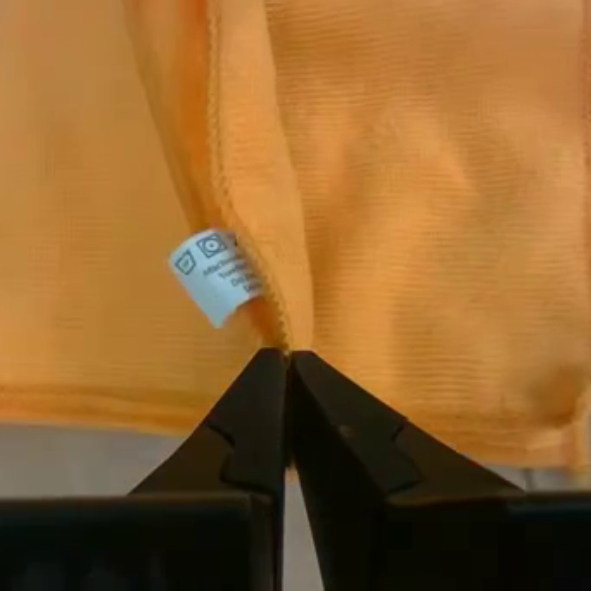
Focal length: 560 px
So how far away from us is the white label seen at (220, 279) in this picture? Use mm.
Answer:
I'd say 122 mm.
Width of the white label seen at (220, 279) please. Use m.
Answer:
Roughly 0.015 m.
